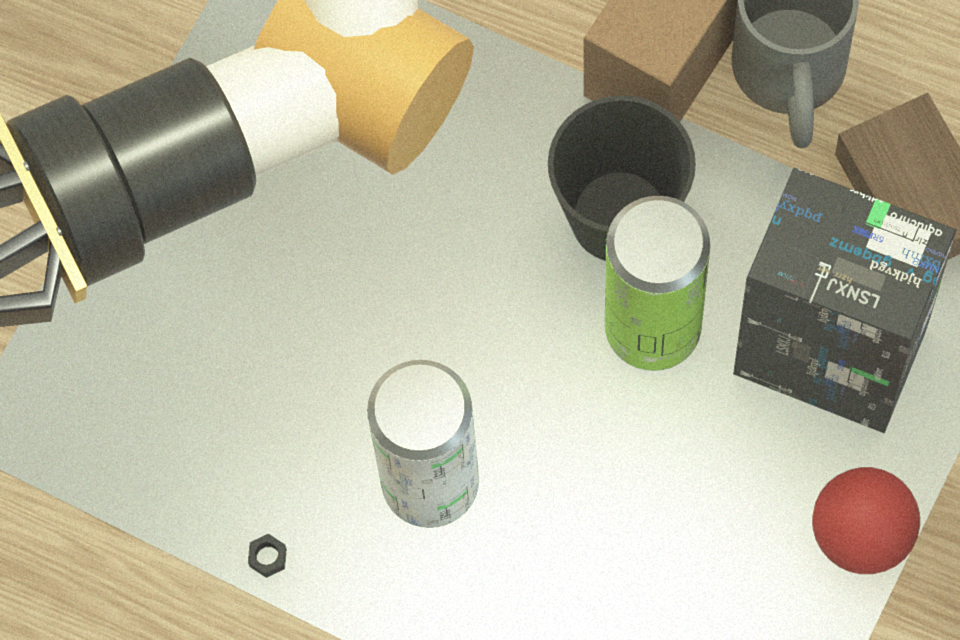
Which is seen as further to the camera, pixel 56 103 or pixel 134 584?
pixel 134 584

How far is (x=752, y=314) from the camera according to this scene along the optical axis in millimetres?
1735

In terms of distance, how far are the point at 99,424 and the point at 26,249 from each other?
0.34m

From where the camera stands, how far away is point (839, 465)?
1818 mm

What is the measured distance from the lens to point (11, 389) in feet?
6.05

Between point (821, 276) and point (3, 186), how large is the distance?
0.42 m

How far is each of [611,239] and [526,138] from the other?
0.584 ft

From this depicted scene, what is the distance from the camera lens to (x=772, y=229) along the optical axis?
66.82 inches

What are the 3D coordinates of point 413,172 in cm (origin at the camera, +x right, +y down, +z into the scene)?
(-3.7, -8.2, 188.0)

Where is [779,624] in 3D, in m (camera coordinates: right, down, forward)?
(0.159, 0.161, 1.790)

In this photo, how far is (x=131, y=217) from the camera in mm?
1503

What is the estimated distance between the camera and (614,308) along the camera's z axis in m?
1.77

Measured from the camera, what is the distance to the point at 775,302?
5.593ft

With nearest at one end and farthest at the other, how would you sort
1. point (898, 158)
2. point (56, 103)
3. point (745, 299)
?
point (56, 103), point (745, 299), point (898, 158)

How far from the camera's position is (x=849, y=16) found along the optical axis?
6.047ft

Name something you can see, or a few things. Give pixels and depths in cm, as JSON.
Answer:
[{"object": "cup", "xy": [616, 163], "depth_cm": 186.3}, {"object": "can", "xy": [655, 282], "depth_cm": 171.3}]

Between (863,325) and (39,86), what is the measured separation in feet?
1.67

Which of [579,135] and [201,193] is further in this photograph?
[579,135]
